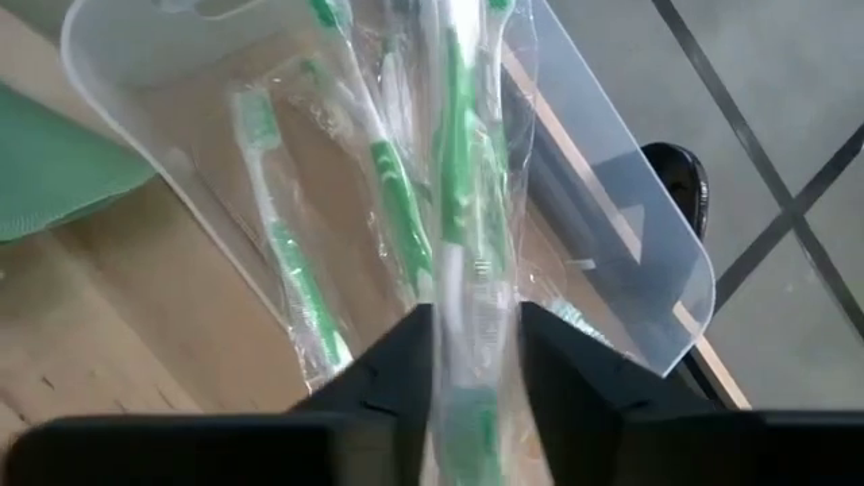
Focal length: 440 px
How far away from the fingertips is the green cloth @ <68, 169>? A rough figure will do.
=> Around 14 centimetres.
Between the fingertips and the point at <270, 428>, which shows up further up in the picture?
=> The fingertips.
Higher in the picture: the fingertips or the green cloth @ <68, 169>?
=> The green cloth @ <68, 169>.
